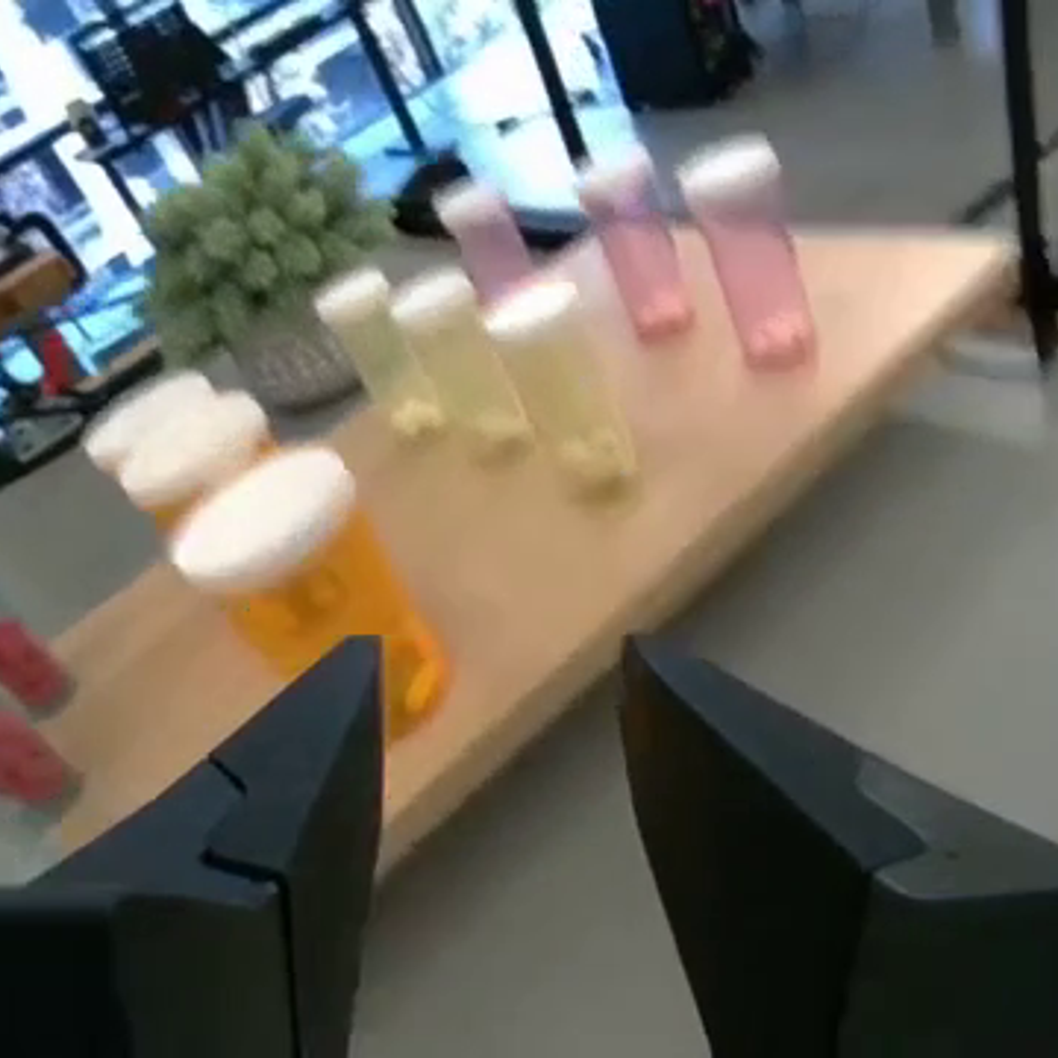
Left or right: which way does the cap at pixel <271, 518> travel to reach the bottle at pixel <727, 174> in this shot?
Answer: right
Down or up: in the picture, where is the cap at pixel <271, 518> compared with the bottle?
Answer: down
